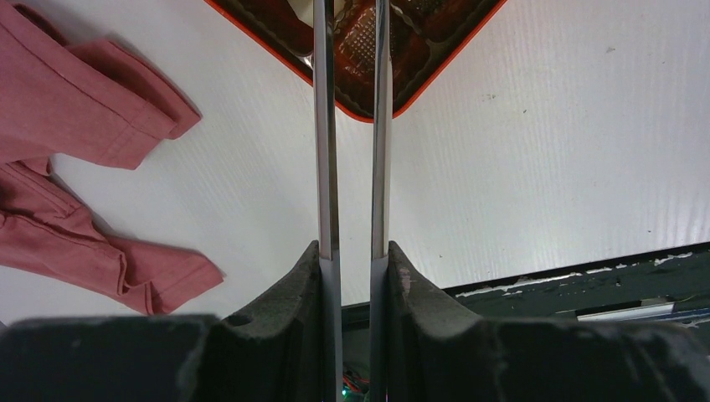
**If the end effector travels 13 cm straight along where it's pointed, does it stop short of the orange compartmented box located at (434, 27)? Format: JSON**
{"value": false}

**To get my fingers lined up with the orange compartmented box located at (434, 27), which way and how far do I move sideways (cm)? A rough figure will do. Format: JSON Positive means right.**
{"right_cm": 4}

